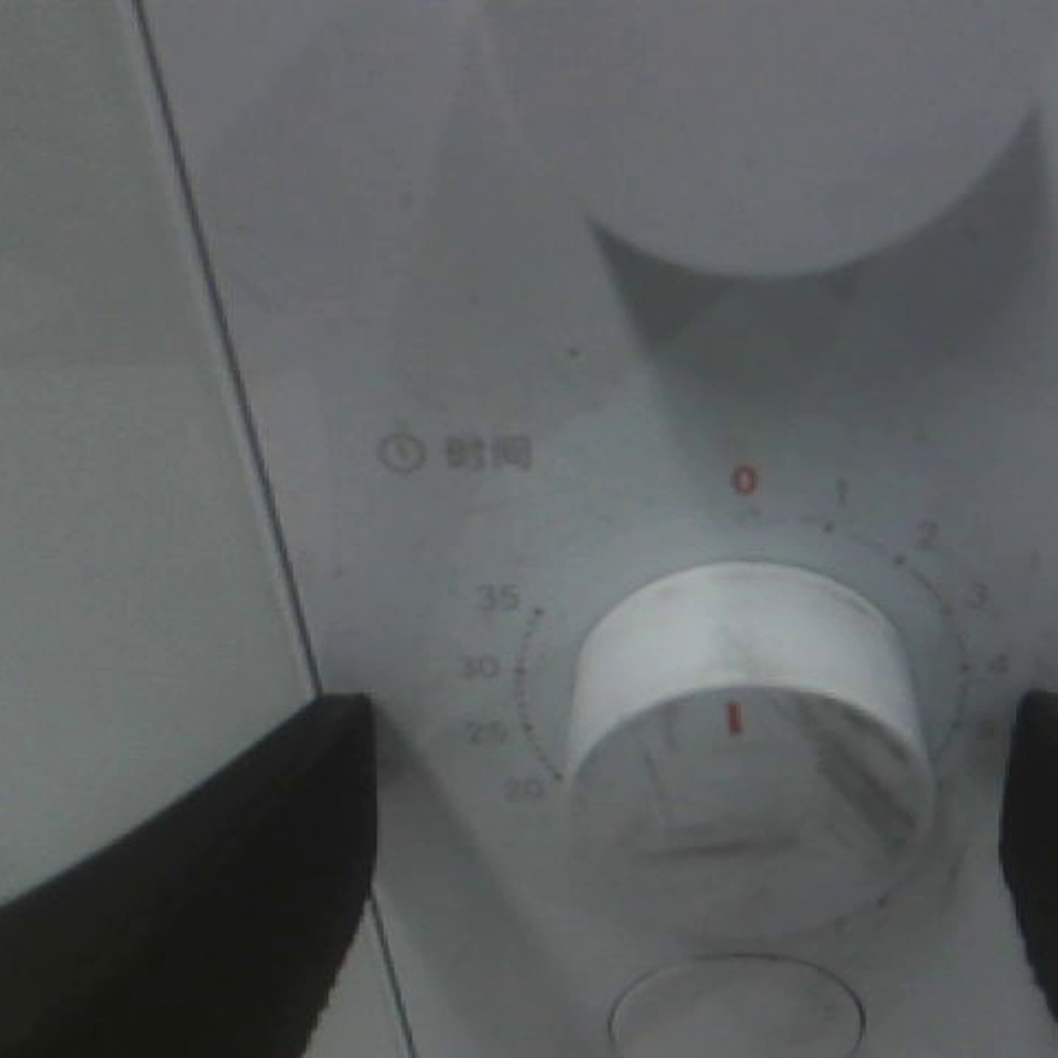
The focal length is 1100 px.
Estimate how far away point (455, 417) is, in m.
0.10
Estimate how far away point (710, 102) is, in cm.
7.1
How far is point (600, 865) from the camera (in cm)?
11.0
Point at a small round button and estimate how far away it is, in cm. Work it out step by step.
Location: (730, 1019)
Edges: (613, 1006), (860, 1006)
Span in pixels = 860 - 613 = 247 px
Physical span ≈ 3.4 cm
Depth = focal length × physical span / span in pixels = 1100 × 3.4 / 247 = 15.1 cm
